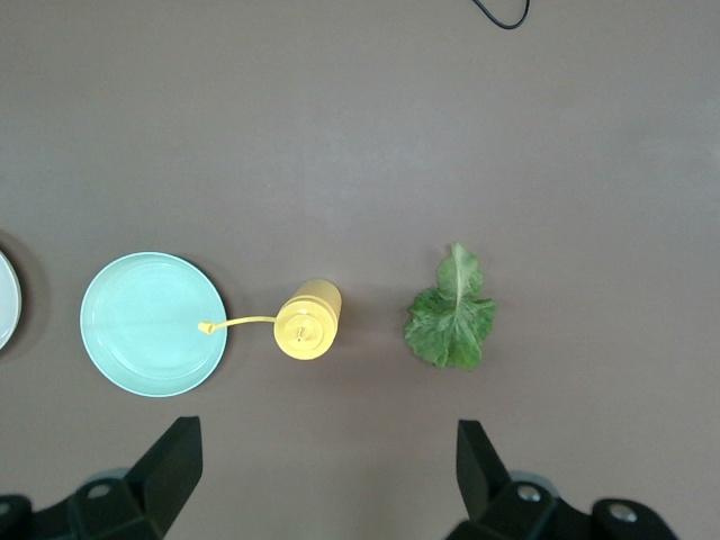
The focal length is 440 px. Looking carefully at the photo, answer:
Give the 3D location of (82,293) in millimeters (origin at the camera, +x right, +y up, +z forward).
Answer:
(-390, -30, 601)

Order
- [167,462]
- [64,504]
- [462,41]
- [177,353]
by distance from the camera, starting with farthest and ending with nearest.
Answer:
1. [177,353]
2. [462,41]
3. [167,462]
4. [64,504]

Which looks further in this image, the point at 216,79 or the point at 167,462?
the point at 216,79

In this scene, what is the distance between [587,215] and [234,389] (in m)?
0.544

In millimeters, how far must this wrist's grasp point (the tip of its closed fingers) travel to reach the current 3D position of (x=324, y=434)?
492

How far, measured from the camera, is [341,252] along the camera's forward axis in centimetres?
59.2

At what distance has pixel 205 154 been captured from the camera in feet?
1.898

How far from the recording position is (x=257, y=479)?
631mm

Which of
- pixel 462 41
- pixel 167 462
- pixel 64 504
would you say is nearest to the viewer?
pixel 64 504

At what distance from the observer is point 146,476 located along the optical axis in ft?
0.372

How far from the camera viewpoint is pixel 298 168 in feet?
1.902

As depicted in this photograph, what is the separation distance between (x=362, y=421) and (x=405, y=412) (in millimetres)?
62

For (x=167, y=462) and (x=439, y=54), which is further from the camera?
(x=439, y=54)

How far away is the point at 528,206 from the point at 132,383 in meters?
0.591

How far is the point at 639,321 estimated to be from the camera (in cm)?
60.0

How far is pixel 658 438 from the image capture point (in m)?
0.618

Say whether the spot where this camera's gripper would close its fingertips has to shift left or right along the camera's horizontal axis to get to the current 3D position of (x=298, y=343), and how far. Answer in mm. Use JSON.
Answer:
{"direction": "left", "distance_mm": 52}

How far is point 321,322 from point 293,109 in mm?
303

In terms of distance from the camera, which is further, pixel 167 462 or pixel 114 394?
pixel 114 394

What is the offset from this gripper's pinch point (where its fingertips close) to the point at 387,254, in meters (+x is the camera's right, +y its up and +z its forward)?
(0.045, 0.083, 0.429)

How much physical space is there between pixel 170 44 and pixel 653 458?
0.879 meters

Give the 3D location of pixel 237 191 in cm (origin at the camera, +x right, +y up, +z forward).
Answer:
(-16.8, 10.7, 58.4)

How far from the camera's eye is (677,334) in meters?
0.601

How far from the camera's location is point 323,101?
570 mm

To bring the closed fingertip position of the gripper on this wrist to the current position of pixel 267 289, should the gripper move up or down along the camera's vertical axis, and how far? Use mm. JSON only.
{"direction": "up", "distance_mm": 35}

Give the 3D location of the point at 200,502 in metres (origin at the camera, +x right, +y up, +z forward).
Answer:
(-0.238, -0.340, 0.636)
